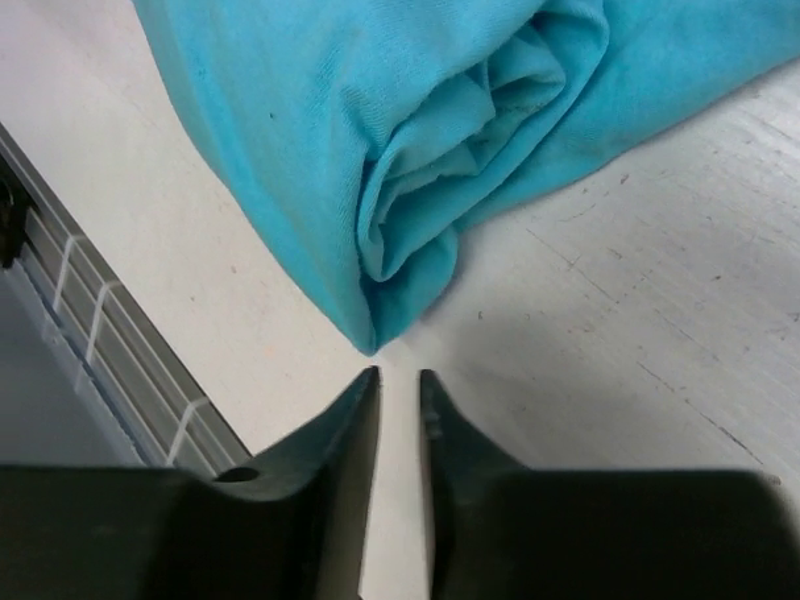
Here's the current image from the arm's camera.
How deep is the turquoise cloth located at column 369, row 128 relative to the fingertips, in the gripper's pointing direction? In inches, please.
0.5
